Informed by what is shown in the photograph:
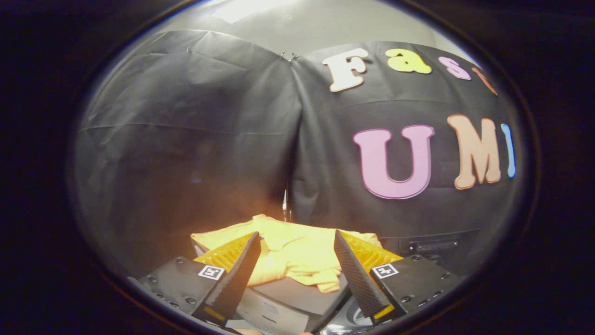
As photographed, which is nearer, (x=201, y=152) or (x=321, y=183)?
(x=201, y=152)

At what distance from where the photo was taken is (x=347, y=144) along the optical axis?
597 mm

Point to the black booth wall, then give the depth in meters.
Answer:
(195, 153), 0.379 meters

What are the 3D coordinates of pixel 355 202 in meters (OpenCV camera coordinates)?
(0.222, 0.133, 0.584)

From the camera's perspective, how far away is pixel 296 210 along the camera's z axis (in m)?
0.692

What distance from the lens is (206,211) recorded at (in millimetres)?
405

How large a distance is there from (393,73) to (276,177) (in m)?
0.757

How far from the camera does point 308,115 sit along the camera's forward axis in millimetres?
667

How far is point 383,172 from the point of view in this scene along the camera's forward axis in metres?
0.507

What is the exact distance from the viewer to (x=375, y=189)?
53.0cm

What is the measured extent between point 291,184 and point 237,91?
0.520 meters

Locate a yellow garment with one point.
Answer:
(293, 253)

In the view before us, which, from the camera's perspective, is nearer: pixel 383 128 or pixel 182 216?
pixel 182 216

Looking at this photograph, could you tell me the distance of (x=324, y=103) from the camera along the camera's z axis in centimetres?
64.8

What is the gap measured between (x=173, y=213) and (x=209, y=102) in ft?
1.410

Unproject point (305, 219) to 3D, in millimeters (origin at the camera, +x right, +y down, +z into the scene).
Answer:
(21, 245, 674)

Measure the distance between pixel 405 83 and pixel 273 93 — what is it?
1.950ft

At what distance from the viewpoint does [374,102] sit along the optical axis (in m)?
0.504

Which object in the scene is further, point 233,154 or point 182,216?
point 233,154
